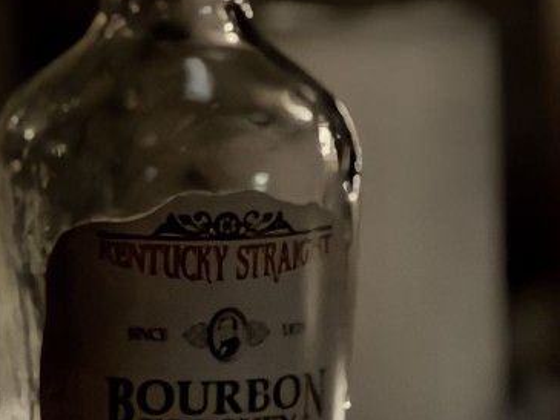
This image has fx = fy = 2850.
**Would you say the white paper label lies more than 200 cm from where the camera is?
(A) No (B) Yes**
A

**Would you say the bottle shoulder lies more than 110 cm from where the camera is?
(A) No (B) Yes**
A

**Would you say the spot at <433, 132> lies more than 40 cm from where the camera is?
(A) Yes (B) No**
A

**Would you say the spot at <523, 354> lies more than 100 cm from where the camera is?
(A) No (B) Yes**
A

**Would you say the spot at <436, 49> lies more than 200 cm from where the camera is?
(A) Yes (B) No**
B

